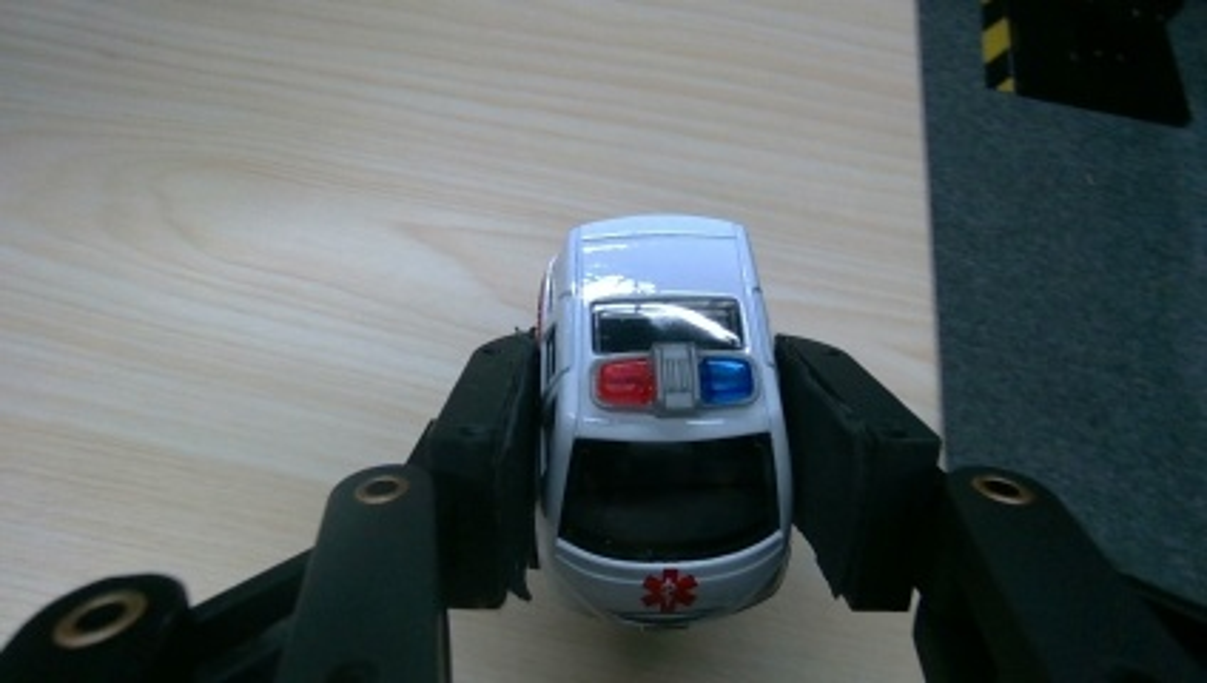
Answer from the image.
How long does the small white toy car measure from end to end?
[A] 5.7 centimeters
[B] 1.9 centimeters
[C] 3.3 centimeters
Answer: [A]
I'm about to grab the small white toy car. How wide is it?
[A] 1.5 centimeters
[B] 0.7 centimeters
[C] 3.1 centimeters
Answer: [C]
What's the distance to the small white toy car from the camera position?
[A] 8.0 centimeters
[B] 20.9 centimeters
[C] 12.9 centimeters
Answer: [A]
